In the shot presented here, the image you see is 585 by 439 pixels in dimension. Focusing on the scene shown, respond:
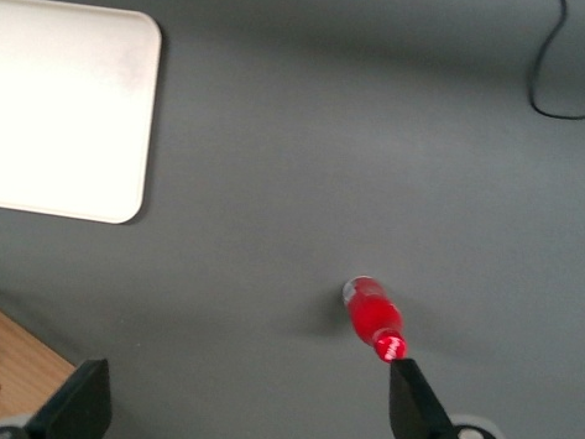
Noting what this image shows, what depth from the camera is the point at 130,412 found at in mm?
645

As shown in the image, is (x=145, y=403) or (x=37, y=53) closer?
(x=37, y=53)

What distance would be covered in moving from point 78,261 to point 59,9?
12.80 inches

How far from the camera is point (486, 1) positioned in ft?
1.929

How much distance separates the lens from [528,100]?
602mm

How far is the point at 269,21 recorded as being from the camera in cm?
58.7

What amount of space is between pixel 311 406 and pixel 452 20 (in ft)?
1.742

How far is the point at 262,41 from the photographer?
590 millimetres

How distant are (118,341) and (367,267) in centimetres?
34.6

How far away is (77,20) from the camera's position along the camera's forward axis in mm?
584

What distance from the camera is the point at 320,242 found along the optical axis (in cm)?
62.0

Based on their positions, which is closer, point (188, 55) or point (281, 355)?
point (188, 55)

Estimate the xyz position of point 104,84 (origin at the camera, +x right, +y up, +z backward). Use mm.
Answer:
(-240, 172, -593)

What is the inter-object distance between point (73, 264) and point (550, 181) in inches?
24.71

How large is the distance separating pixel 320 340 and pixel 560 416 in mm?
336

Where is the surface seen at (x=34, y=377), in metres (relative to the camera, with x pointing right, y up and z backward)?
(-0.310, -0.190, -0.561)

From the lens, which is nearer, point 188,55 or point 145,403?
point 188,55

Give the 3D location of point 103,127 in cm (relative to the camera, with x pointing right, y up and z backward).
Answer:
(-24.3, 11.8, -60.0)

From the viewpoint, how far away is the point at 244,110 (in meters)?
0.600

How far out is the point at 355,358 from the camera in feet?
2.096

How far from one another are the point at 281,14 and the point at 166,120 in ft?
0.647
